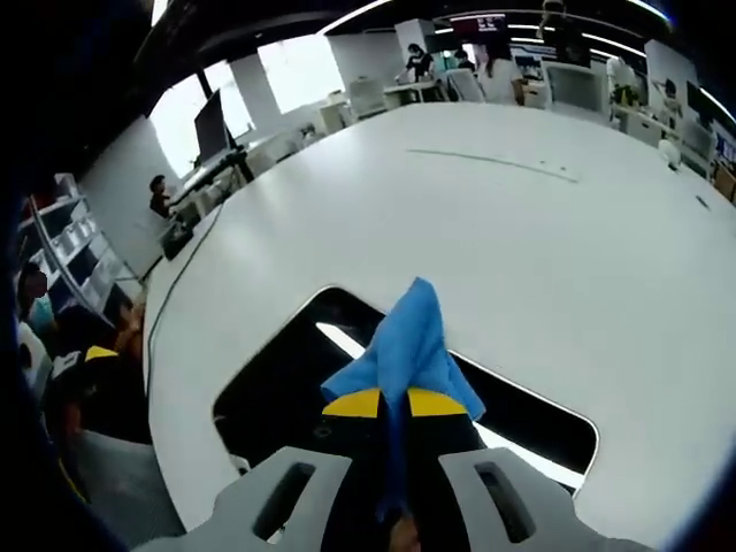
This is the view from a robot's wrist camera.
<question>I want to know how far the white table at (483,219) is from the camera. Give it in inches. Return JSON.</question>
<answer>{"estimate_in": 8.7}</answer>
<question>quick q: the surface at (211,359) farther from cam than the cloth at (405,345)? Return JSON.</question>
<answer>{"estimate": true}</answer>
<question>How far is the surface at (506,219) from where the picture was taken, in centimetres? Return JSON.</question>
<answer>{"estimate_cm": 21.4}</answer>
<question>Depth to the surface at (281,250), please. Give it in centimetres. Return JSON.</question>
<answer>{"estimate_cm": 27.5}</answer>
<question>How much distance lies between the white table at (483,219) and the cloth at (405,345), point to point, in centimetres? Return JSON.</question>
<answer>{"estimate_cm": 16.7}</answer>
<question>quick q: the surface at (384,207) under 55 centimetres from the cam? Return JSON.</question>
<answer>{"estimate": true}</answer>
